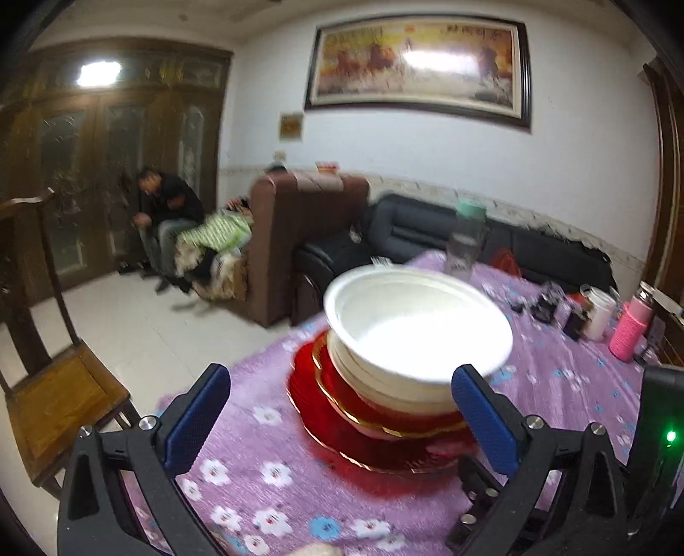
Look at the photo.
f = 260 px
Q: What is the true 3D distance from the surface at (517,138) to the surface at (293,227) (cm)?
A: About 163.3 cm apart.
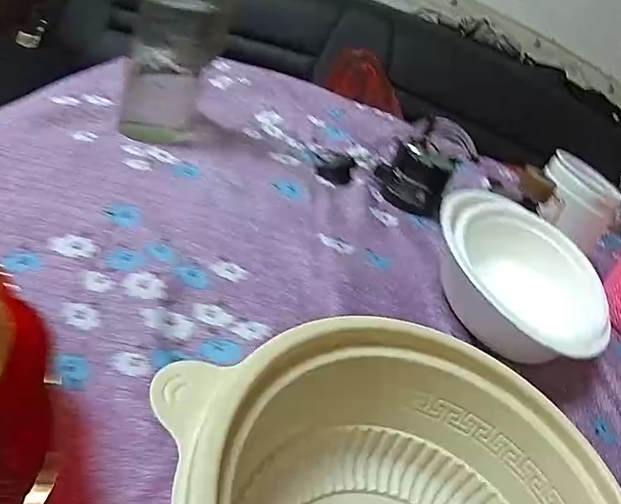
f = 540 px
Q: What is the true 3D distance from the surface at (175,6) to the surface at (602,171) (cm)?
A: About 145.9 cm apart.
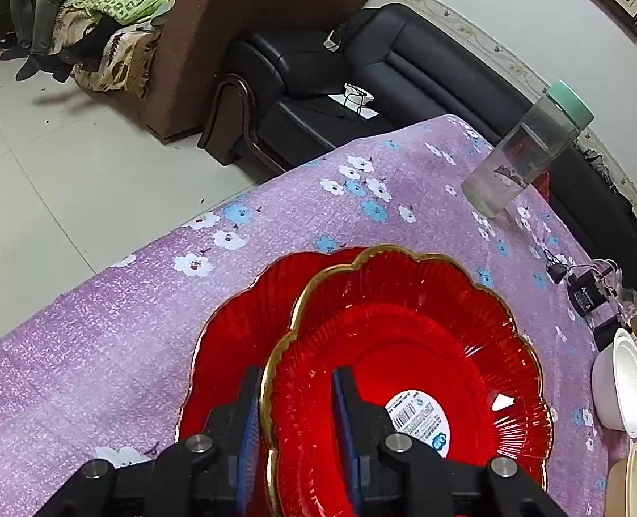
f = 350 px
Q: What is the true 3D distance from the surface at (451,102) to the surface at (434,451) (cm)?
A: About 153.0 cm apart.
